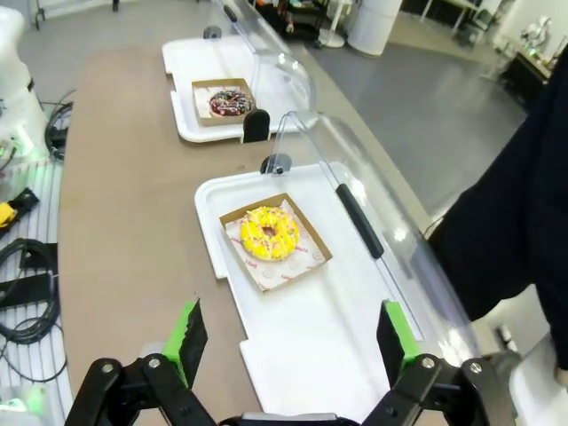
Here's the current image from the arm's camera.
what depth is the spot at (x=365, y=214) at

roughly 367mm

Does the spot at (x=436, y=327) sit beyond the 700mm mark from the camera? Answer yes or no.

no

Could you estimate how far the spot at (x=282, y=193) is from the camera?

roughly 549mm

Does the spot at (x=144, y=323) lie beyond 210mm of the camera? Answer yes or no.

yes

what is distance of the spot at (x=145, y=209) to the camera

roughly 520mm

